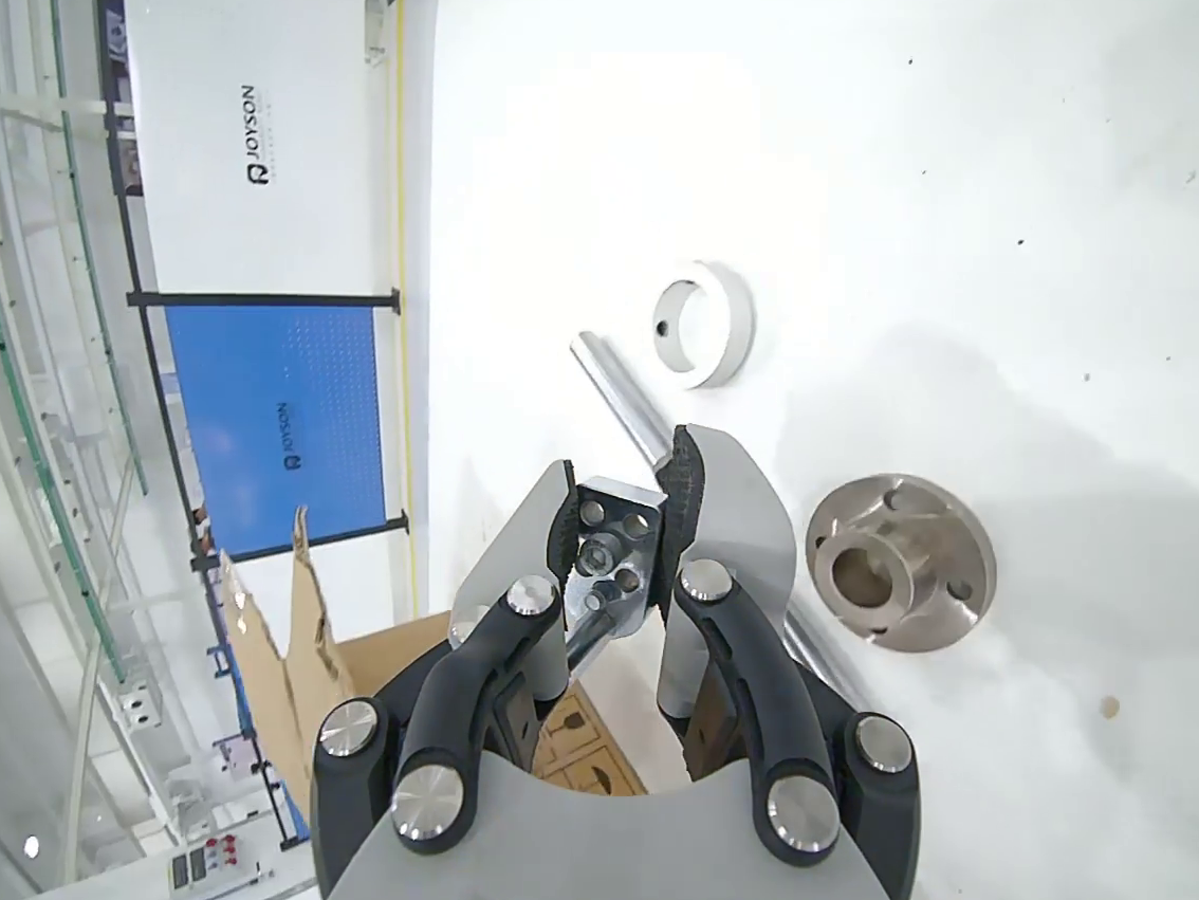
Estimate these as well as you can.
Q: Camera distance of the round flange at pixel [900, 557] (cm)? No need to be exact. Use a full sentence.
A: In this image, the depth of the round flange at pixel [900, 557] is roughly 14 cm.
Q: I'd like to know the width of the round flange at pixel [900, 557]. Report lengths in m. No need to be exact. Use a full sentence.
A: In reality, the round flange at pixel [900, 557] is 0.06 m wide.
